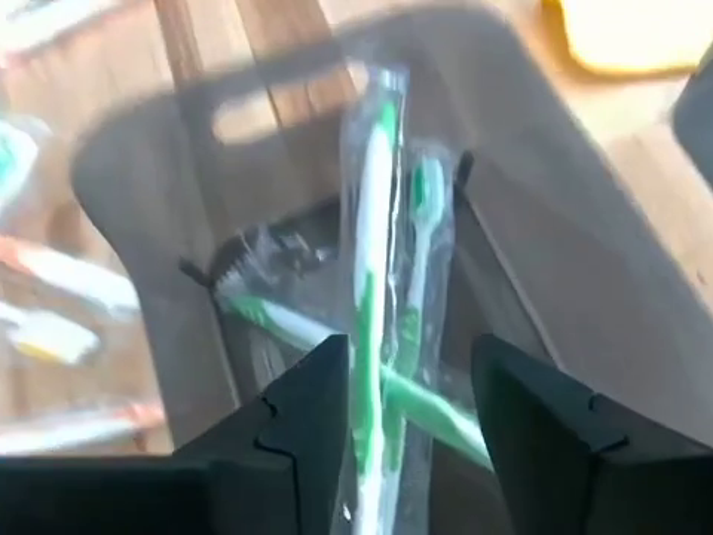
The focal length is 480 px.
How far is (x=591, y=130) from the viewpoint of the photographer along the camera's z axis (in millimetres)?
224

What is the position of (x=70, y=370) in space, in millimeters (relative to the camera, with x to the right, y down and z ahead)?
(-117, 42, 198)

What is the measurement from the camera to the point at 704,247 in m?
0.198

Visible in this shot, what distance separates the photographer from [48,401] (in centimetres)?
19.4

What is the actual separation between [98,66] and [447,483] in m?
0.271

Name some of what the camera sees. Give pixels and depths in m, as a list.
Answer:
- wrapped green toothbrush (373, 254): 0.147 m

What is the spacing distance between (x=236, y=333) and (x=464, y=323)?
3.63 inches

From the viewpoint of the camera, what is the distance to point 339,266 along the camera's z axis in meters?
0.203

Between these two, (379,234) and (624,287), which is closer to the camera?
(379,234)

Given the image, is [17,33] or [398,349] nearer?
[398,349]

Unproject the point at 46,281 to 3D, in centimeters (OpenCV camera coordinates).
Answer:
(-13.3, 0.6, 20.9)

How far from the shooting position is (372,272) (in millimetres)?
146

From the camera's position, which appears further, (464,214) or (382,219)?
(464,214)

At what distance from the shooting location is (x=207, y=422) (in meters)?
0.163

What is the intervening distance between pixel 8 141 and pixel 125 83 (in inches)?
2.53

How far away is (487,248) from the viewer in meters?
0.205

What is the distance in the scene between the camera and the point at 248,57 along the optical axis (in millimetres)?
258

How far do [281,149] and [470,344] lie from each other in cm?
10.3
